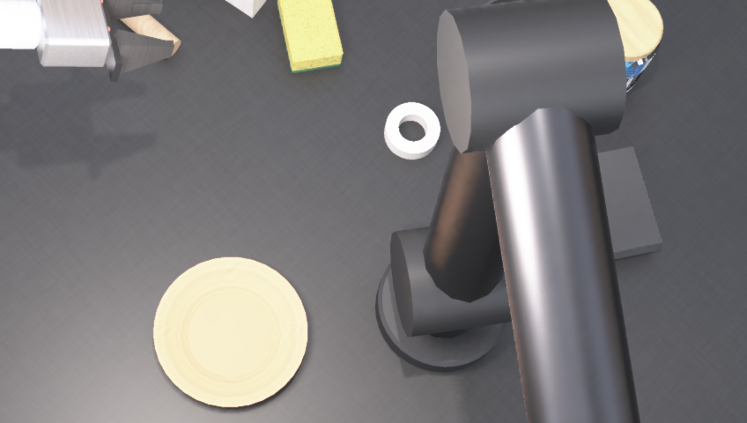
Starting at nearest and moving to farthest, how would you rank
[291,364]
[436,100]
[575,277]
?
[575,277] → [291,364] → [436,100]

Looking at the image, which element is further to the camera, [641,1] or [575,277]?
[641,1]

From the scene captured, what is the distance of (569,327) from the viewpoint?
1023 mm

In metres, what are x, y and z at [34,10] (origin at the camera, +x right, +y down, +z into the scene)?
(-0.289, -0.172, 1.262)

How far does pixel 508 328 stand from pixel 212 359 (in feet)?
1.02

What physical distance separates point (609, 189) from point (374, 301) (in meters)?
0.28

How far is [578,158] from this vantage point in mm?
1038

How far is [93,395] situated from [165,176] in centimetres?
24.3

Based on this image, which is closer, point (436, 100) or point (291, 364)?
point (291, 364)

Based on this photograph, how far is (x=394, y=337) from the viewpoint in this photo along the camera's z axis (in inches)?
59.18

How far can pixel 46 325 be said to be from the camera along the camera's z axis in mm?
1506

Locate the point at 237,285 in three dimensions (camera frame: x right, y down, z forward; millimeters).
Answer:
(-141, 77, 1530)

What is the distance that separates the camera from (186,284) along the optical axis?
1.52 metres

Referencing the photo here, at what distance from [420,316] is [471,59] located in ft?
1.37

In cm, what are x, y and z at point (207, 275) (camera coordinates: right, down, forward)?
(-17.1, 6.6, 152.3)

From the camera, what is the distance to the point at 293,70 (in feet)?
5.28

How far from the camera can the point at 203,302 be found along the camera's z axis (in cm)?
152.5

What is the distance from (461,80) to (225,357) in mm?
568

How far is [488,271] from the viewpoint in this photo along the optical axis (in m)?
1.32

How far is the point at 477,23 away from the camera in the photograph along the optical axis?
1.03 m

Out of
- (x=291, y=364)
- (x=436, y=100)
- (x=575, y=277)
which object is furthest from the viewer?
(x=436, y=100)

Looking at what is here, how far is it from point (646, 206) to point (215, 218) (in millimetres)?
458

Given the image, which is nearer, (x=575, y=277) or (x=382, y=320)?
(x=575, y=277)
